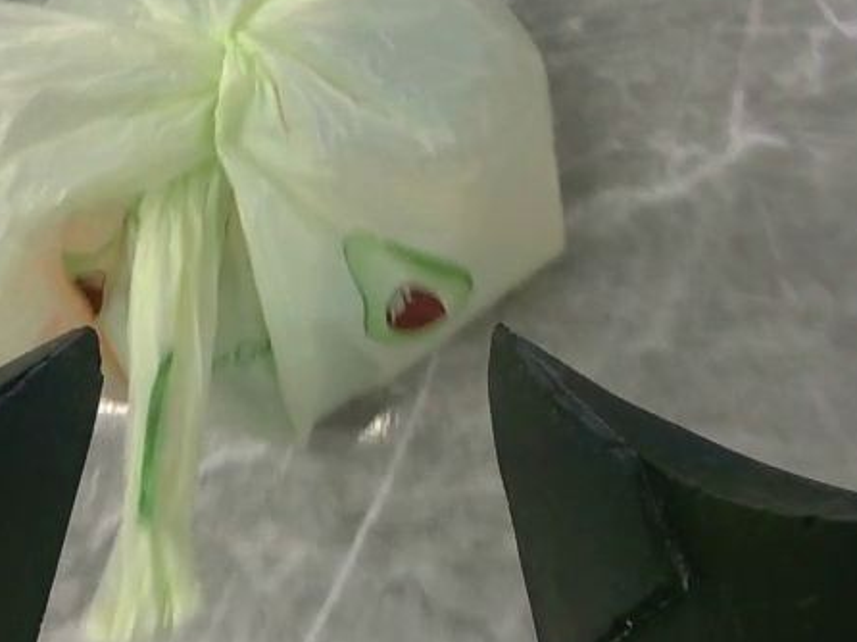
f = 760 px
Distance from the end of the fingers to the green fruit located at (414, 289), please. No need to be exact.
12 cm
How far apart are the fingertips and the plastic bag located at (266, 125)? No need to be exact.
12 cm
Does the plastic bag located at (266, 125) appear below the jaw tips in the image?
no
